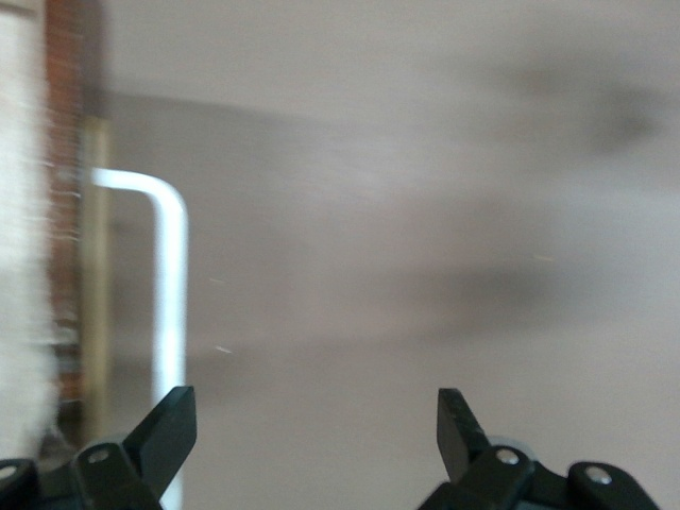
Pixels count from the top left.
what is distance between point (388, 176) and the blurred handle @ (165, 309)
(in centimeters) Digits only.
21.1

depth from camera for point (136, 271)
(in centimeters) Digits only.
30.5

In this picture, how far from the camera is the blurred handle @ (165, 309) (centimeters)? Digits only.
31.3

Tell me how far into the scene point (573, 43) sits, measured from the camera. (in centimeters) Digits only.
39.9

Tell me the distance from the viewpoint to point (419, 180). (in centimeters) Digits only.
36.5

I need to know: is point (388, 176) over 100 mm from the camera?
yes

